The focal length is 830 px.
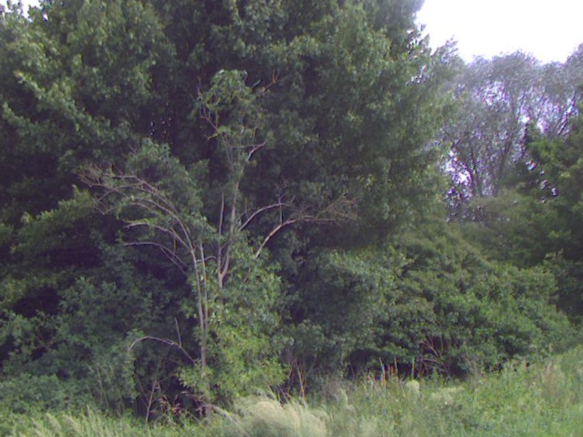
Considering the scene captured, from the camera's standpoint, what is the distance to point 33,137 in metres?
12.7

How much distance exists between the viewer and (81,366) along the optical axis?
1232 cm

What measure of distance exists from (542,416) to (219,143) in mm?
5936

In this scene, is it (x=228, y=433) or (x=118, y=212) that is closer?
(x=228, y=433)

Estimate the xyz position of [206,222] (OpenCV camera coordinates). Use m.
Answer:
(-1.32, 0.05, 12.84)

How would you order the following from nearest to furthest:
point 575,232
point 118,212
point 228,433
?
point 228,433 → point 118,212 → point 575,232

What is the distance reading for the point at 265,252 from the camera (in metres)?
12.8

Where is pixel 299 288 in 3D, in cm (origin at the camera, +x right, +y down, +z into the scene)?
(10, 104, 1284)

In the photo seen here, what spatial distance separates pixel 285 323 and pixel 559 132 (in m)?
28.9

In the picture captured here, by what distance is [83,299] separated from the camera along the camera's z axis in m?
12.4

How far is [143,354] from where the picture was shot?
13123 millimetres

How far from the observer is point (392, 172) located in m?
14.5

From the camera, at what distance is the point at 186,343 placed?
40.4 ft

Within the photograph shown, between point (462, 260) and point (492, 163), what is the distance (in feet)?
68.0

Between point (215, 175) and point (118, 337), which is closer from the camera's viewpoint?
point (118, 337)

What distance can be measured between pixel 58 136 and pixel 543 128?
2842cm

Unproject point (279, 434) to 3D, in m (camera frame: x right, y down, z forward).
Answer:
(-0.12, 2.01, 7.99)

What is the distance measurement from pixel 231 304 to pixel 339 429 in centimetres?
271

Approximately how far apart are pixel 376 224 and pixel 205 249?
11.3 feet

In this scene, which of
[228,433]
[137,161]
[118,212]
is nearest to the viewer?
[228,433]

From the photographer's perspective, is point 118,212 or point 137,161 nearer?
point 137,161

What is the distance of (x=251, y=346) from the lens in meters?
11.4

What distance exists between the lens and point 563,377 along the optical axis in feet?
48.6
